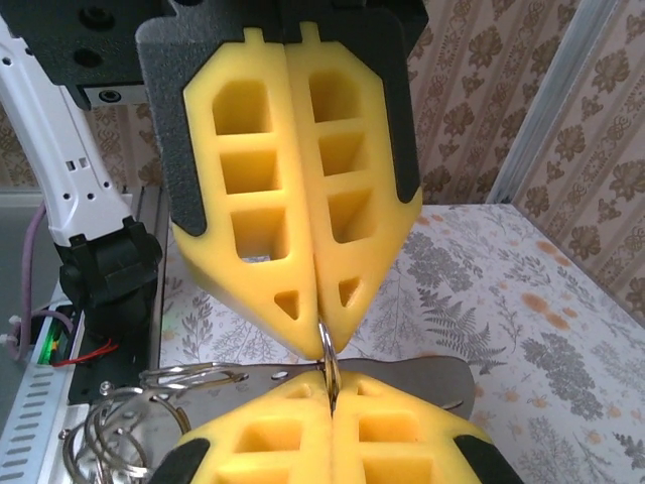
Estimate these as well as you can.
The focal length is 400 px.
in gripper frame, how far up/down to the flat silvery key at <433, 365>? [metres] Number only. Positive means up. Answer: -0.277
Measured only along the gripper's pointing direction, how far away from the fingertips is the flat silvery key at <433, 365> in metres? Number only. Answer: 0.310
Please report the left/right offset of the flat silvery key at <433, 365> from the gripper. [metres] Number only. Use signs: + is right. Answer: +0.137
